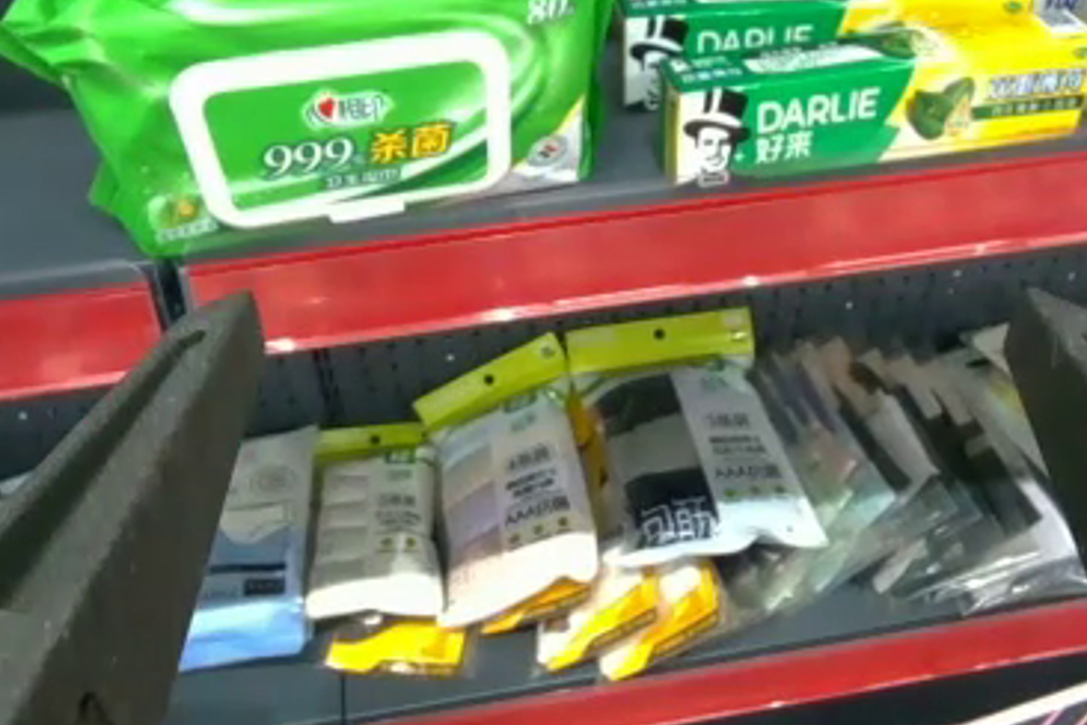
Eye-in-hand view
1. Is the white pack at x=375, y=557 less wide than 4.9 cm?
Nope.
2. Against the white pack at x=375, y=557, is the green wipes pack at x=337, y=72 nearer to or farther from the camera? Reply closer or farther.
Closer.
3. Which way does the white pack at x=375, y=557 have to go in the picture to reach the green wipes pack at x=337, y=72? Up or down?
Up.
